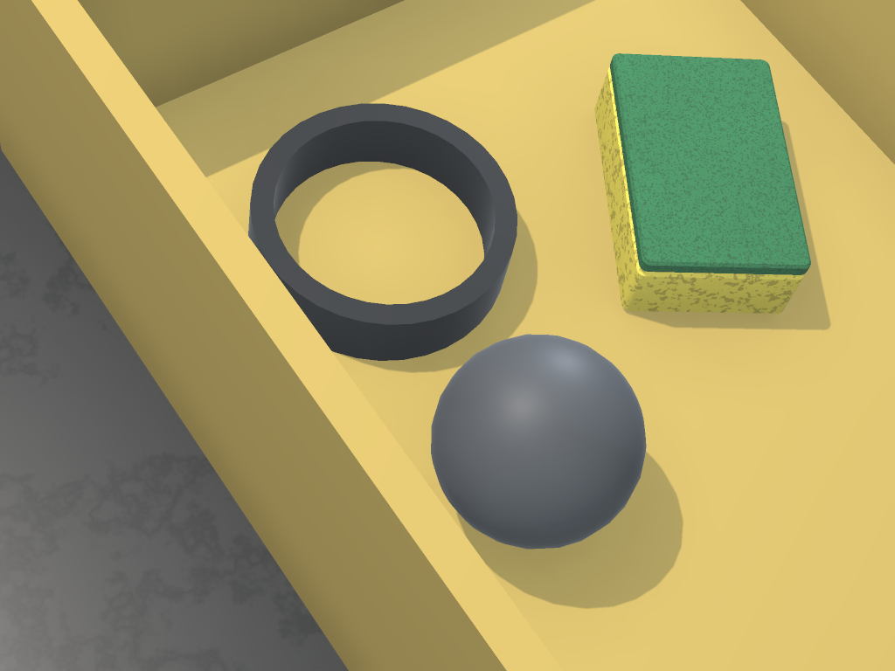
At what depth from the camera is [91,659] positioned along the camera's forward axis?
482 mm

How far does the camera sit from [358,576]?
0.438 m

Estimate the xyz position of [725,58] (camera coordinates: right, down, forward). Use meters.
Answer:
(0.103, -0.102, 0.593)

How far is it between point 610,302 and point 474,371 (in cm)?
10.1

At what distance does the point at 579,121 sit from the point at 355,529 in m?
0.242

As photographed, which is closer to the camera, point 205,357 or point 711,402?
point 205,357

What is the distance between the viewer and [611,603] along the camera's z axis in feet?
1.679

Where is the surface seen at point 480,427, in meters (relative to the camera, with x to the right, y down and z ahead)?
(0.010, 0.027, 0.473)

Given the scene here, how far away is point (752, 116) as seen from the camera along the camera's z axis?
58.0cm

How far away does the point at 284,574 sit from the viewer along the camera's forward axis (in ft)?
1.655

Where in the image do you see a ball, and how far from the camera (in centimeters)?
(538, 441), 46.7 centimeters

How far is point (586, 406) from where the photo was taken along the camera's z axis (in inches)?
18.57

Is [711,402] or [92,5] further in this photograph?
[711,402]

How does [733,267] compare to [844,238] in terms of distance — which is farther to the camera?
[844,238]

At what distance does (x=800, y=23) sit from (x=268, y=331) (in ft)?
1.023

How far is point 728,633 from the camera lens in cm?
51.2

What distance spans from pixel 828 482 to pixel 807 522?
0.70 inches

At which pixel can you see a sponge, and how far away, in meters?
[699,185], 0.561 meters

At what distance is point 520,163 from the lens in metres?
0.596
